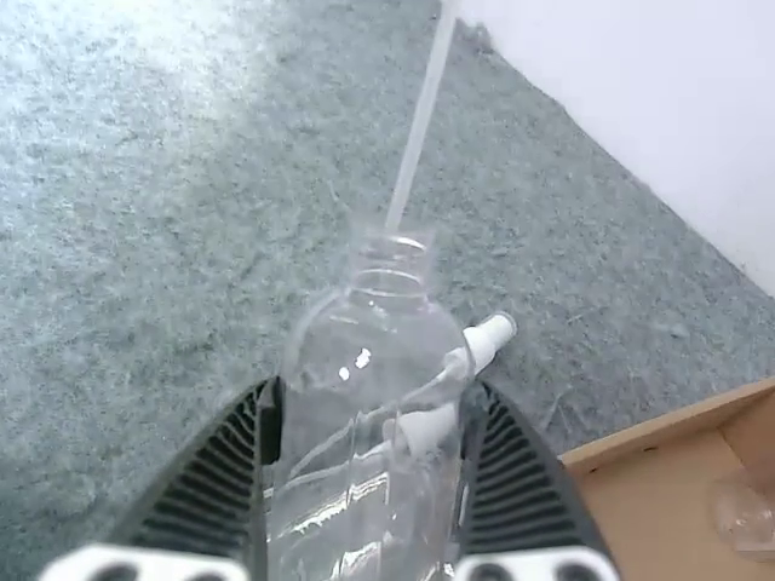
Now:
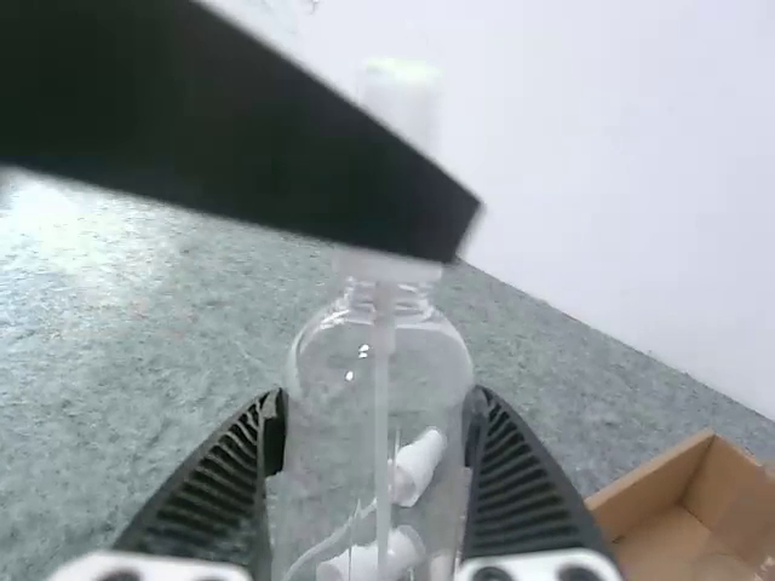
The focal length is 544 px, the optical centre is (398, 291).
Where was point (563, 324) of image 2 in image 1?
[660, 217]
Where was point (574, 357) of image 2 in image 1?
[661, 257]
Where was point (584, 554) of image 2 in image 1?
on the gripper
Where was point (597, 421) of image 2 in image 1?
[664, 331]
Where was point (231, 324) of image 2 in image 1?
[323, 159]
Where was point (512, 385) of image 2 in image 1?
[590, 275]
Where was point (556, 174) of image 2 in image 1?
[712, 43]
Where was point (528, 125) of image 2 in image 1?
out of view
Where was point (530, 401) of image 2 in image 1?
[604, 297]
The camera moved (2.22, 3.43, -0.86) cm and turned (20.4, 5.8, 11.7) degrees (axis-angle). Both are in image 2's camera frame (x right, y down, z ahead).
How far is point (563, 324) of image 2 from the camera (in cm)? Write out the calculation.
Same point in image 1: (660, 217)
Lens distortion: small
Without the rotation = (660, 217) rotated by (-20.4, -5.8, -11.7) degrees = (595, 366)
Shift in y = 366 - 324 = 42 px
Pixels from centre = 366 - 291 = 75 px
Depth = (focal length × move down - pixels from centre × move ahead) / shift = (544 × 3.43 - 75 × (-0.86)) / 42 = (1865.92 - (-64.5)) / 42 = 1930.42 / 42 = 46.0 cm
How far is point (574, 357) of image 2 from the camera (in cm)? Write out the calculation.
Same point in image 1: (661, 257)
Lens distortion: small
Without the rotation = (661, 257) rotated by (-20.4, -5.8, -11.7) degrees = (609, 404)
Shift in y = 404 - 357 = 47 px
Pixels from centre = 404 - 291 = 113 px
Depth = (focal length × move down - pixels from centre × move ahead) / shift = (544 × 3.43 - 113 × (-0.86)) / 47 = (1865.92 - (-97.18)) / 47 = 1963.1 / 47 = 41.8 cm
